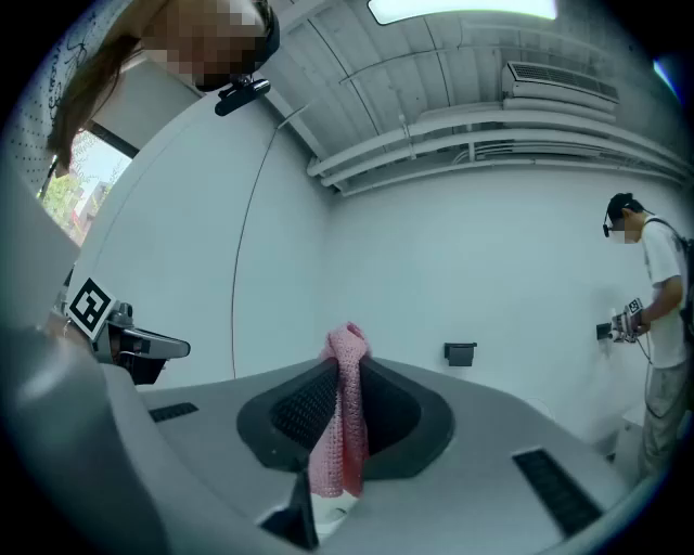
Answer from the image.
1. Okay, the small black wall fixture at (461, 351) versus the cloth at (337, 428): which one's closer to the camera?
cloth
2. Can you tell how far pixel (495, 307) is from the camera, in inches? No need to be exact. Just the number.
32
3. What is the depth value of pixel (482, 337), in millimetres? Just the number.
794
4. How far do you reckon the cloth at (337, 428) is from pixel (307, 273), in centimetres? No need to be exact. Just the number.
136
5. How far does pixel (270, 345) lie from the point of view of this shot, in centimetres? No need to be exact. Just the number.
101
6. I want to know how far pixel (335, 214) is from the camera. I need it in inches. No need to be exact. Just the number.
70
